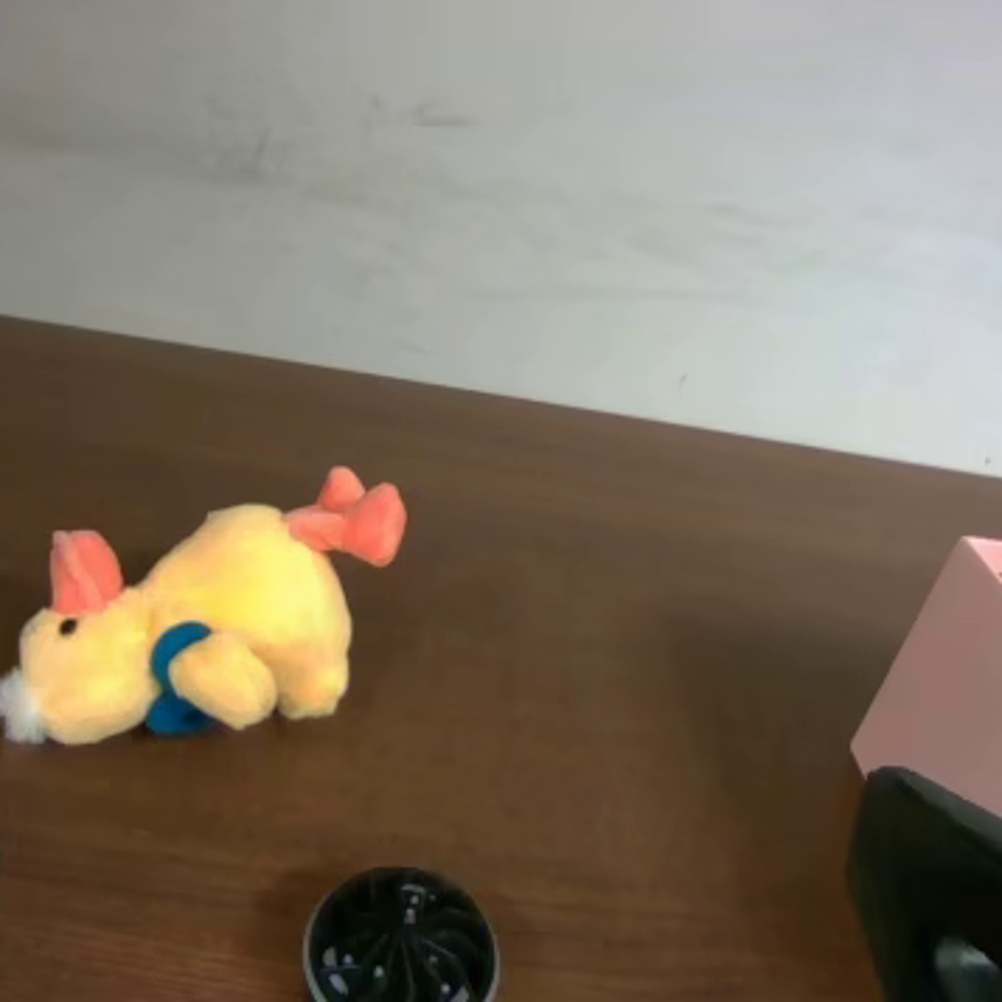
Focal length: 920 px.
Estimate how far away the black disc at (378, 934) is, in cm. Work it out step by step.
True size ≈ 5.0 cm
Edges: (307, 934), (492, 934)
Size in the image = 492 - 307 = 185 px
Depth = focal length × true size / size in the image = 920 × 5.0 / 185 = 24.9 cm
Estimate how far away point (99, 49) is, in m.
0.53
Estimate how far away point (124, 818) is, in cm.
28.8
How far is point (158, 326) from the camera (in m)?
0.61
